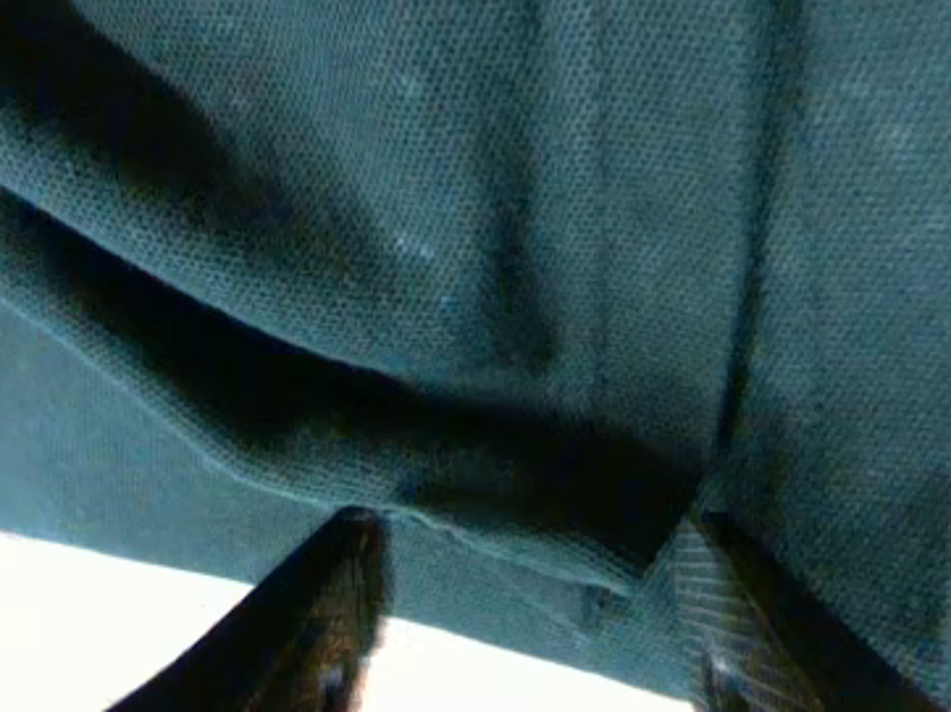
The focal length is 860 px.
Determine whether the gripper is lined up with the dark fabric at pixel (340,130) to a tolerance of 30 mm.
no
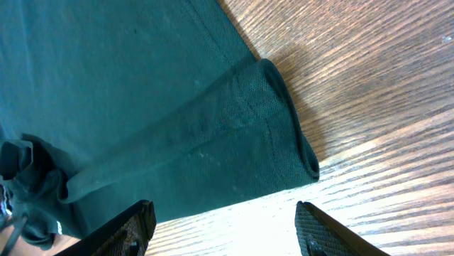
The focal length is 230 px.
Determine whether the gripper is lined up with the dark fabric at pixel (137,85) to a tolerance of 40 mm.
no
